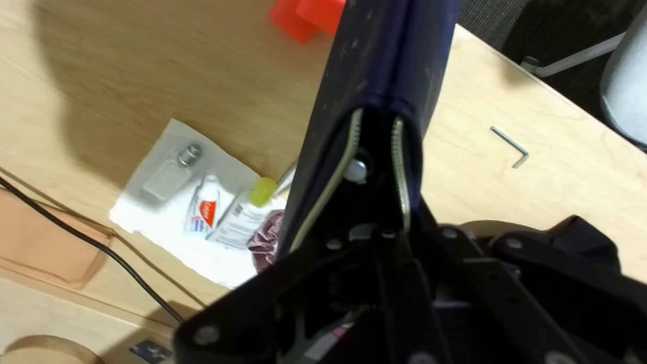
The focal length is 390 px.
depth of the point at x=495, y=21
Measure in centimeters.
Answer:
Close to 101.5 centimeters.
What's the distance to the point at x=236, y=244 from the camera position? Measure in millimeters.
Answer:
Approximately 480 millimeters.
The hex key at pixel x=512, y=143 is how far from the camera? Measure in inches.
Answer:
Its depth is about 16.1 inches.
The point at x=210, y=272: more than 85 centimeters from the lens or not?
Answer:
nope
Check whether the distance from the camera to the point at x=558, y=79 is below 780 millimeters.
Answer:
nope
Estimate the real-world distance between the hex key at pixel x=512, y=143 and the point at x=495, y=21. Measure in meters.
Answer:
About 0.761 meters apart.
